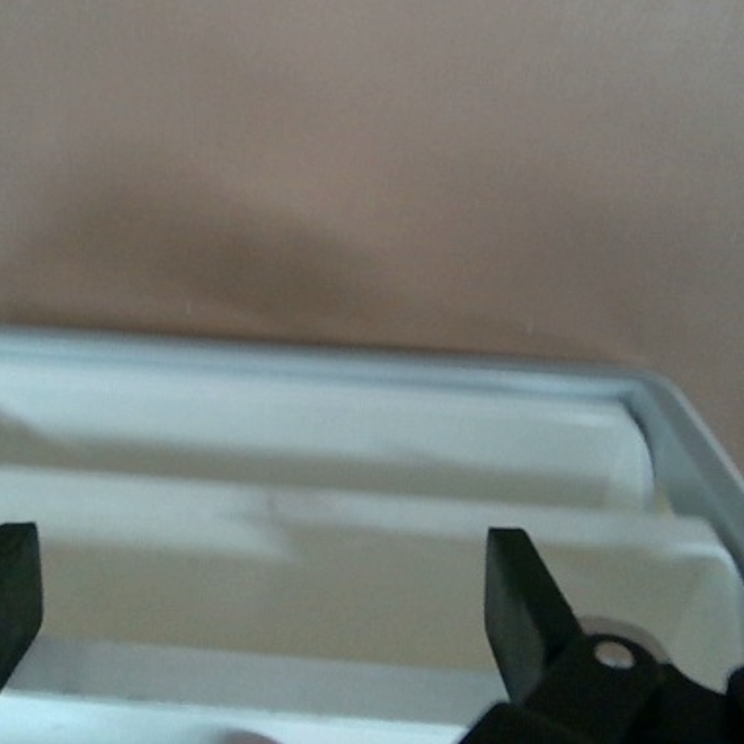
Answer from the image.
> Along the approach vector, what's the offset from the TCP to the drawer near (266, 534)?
36 mm
